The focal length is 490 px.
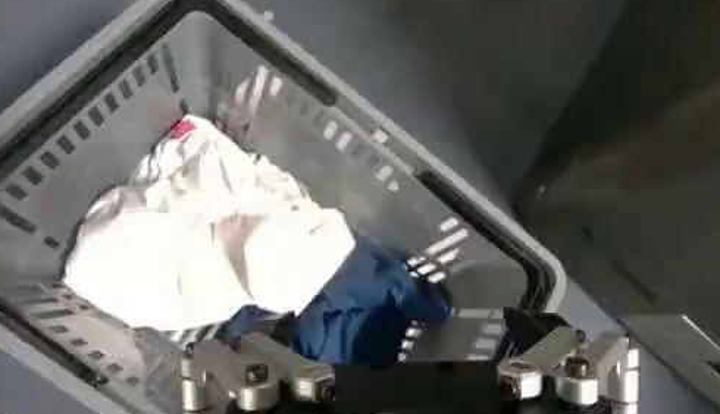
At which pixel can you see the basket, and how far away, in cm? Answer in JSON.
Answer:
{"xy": [353, 122], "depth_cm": 44.1}

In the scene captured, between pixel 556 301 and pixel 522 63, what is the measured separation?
51.1 cm

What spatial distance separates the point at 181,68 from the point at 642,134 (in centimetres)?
49.4

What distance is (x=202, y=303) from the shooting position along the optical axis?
20.79 inches

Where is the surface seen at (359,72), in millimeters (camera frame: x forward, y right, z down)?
(711, 0, -196)

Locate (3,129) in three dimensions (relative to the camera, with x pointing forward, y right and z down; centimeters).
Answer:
(35.0, -24.9, -5.4)

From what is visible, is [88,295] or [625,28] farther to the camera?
[625,28]

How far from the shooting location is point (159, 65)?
45.2 centimetres

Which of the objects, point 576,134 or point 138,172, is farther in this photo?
point 576,134

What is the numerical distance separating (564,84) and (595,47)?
0.125 m

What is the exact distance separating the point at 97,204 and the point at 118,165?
4.4 cm

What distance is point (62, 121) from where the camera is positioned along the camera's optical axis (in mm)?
383

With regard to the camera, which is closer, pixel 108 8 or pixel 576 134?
pixel 108 8

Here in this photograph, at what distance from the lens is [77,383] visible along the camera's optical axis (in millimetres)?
315

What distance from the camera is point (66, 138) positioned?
15.74 inches

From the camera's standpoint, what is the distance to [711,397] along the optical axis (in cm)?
71.2

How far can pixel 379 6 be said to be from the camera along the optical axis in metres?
0.755

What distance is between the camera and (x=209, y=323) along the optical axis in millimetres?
539
